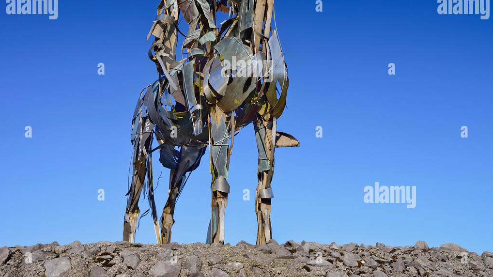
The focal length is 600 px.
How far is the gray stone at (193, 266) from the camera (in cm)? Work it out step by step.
Opposite edges: (192, 255), (192, 275)
True span ≈ 29.2 cm
Apparent span = 275 - 255 = 20 px
Distance from the camera = focal length * true span / apparent span = 600 * 29.2 / 20 = 876.0 cm
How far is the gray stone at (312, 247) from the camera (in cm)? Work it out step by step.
Opposite edges: (302, 247), (320, 247)
True span ≈ 32.4 cm
Apparent span = 320 - 302 = 18 px
Distance from the camera = focal length * true span / apparent span = 600 * 32.4 / 18 = 1080.0 cm
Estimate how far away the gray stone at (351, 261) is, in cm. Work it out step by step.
Opposite edges: (341, 258), (359, 258)
True span ≈ 29.1 cm
Apparent span = 359 - 341 = 18 px
Distance from the camera = focal length * true span / apparent span = 600 * 29.1 / 18 = 970.0 cm
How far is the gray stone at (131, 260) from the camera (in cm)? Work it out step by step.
Opposite edges: (122, 260), (140, 260)
True span ≈ 27.4 cm
Apparent span = 140 - 122 = 18 px
Distance from the camera = focal length * true span / apparent span = 600 * 27.4 / 18 = 913.3 cm
